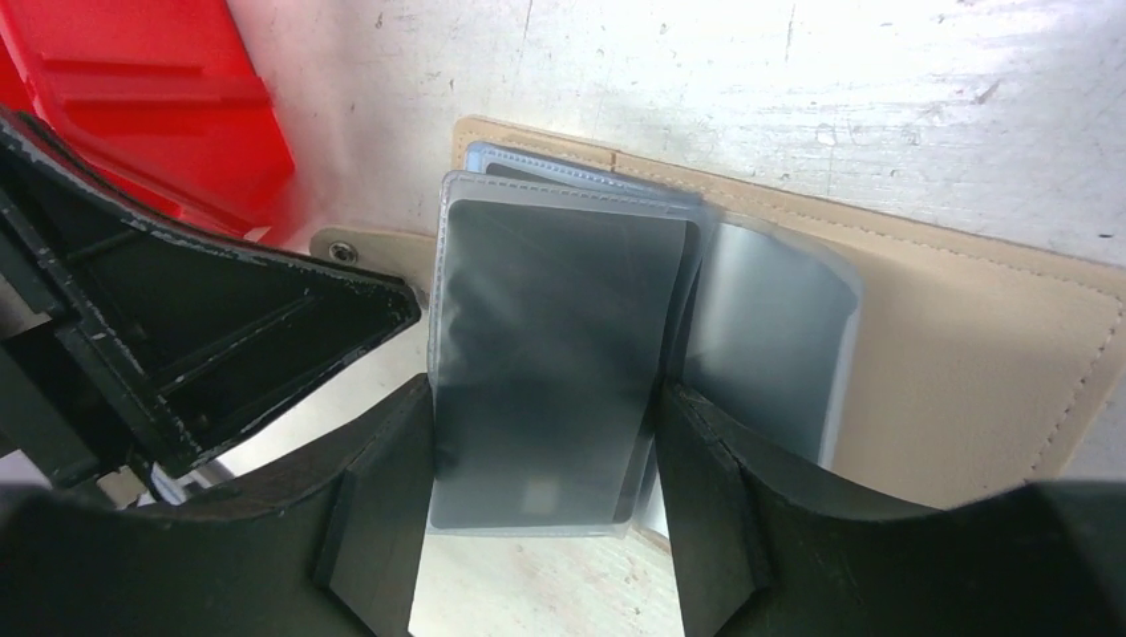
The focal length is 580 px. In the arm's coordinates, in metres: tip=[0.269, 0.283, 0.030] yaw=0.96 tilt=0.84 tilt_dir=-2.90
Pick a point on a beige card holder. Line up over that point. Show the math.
Beige card holder: at (991, 354)
Where the gripper would land: (546, 388)
Offset right in the image: about 0.088 m
Offset up in the image: about 0.026 m
Image right, in the arm's axes = (cos(yaw), sin(yaw)) = (cos(0.96), sin(0.96)) = (0.574, 0.819)
Image up, in the arm's axes = (-sin(yaw), cos(yaw)) = (-0.819, 0.574)
Move = offset right * image right + offset up * image up = 0.088 * (0.574, 0.819) + 0.026 * (-0.819, 0.574) = (0.029, 0.087) m
Target = tip + move = (0.269, 0.283) + (0.029, 0.087) = (0.298, 0.370) m
Distance to move = sqrt(0.029^2 + 0.087^2) = 0.092 m
Already lined up (within 0.02 m)? 0.092 >= 0.02, so no
